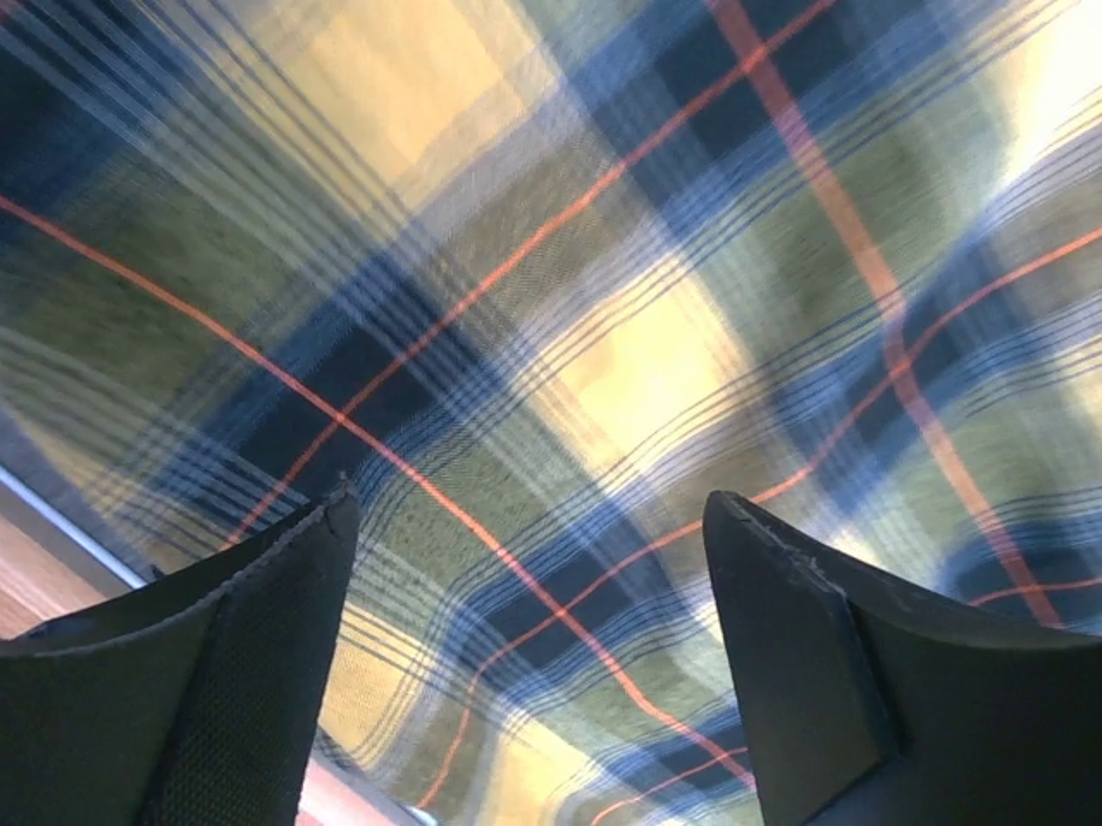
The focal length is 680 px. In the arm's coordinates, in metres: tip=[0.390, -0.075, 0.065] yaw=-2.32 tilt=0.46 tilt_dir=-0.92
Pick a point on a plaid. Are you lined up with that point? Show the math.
Plaid: at (548, 271)
Where the gripper would land: (525, 417)
Gap right in the image ≈ 0.006 m
Gap up in the image ≈ 0.041 m
Image right, in the arm's axes = (cos(yaw), sin(yaw)) = (cos(-2.32), sin(-2.32)) = (-0.681, -0.732)
Image up, in the arm's axes = (-sin(yaw), cos(yaw)) = (0.732, -0.681)
Move = gap right · image right + gap up · image up = 0.006 · (-0.681, -0.732) + 0.041 · (0.732, -0.681) = (0.026, -0.032) m
Goal = tip + move = (0.390, -0.075) + (0.026, -0.032) = (0.416, -0.107) m
Distance to move = √(0.026² + (-0.032)²) = 0.041 m
Lined up (within 0.02 m)? 0.041 ≥ 0.02, so no
